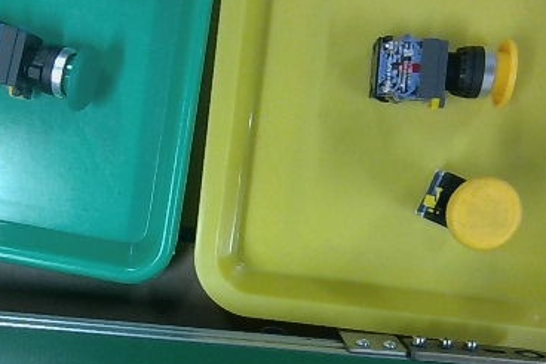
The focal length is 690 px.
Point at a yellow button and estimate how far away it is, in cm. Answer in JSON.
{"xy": [484, 207], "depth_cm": 35.5}
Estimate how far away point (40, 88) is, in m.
0.401
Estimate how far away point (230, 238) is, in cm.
42.6
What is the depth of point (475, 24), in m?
0.409
